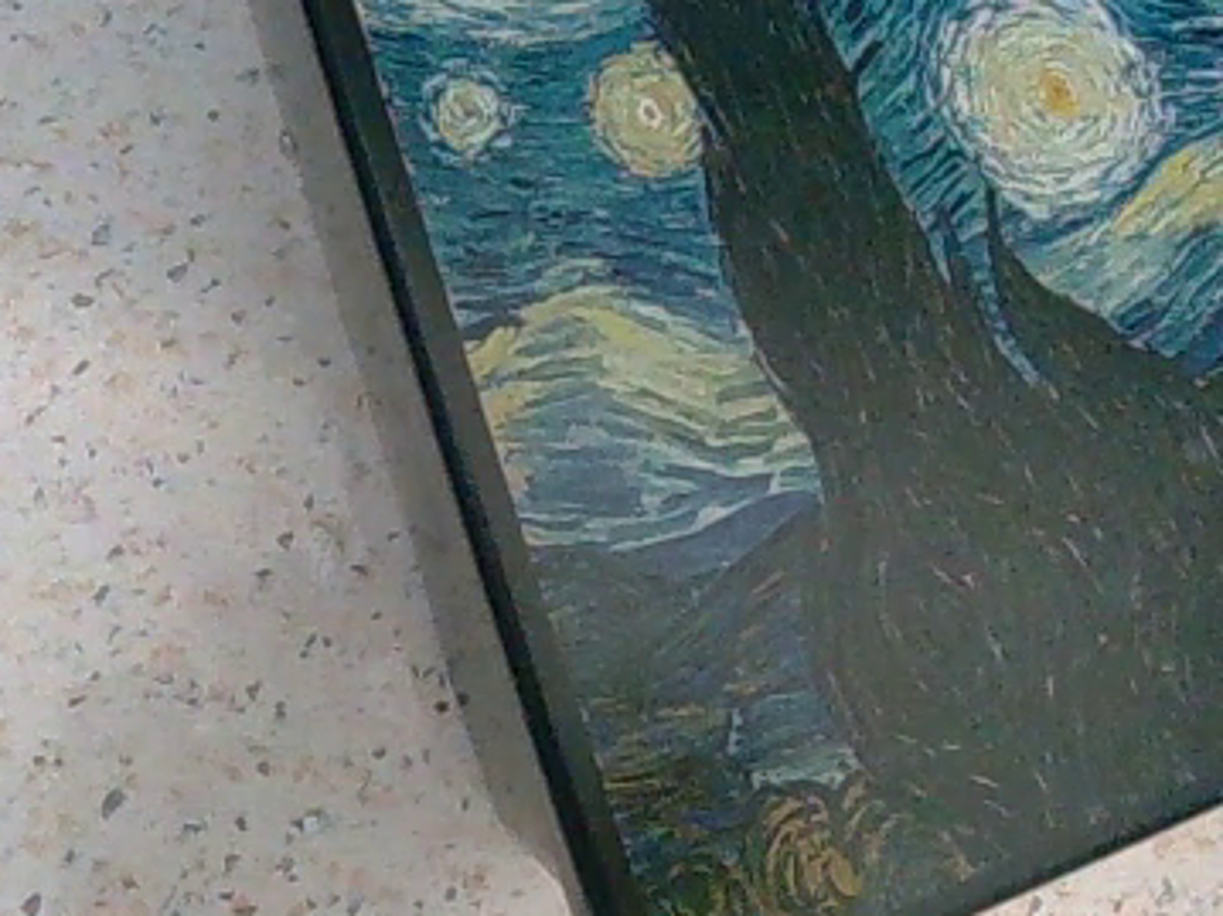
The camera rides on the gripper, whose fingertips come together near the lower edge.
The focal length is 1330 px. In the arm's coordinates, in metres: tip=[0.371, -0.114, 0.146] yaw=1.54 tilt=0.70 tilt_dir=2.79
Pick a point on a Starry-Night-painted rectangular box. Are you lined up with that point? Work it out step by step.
Starry-Night-painted rectangular box: at (928, 260)
Spot straight below the gripper: (409, 743)
Error right in the picture ≈ 0.052 m
Error up in the picture ≈ 0.062 m
Picture right, in the arm's axes = (cos(yaw), sin(yaw)) = (cos(1.54), sin(1.54)) = (0.031, 1.000)
Picture up, in the arm's axes = (-sin(yaw), cos(yaw)) = (-1.000, 0.031)
Move = error right * picture right + error up * picture up = 0.052 * (0.031, 1.000) + 0.062 * (-1.000, 0.031) = (-0.060, 0.054) m
Goal = tip + move = (0.371, -0.114) + (-0.060, 0.054) = (0.311, -0.060) m
Distance to move = sqrt((-0.060)^2 + 0.054^2) = 0.081 m
Lined up (within 0.02 m)? 0.081 >= 0.02, so no
